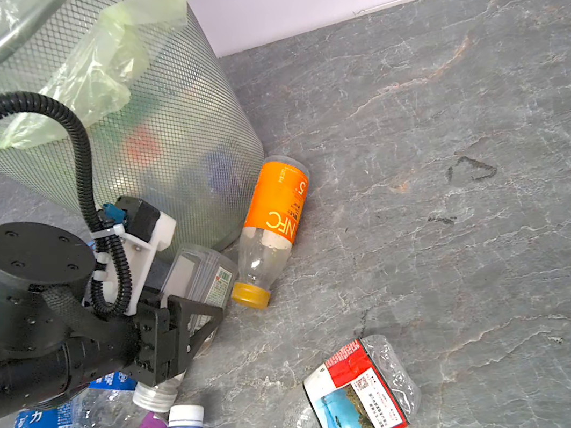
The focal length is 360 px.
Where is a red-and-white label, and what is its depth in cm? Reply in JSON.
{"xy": [362, 419], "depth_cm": 29.3}
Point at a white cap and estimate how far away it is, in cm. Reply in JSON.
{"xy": [186, 414], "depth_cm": 35.4}
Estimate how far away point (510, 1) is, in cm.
47.0
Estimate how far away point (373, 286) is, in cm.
37.7
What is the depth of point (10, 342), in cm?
20.7
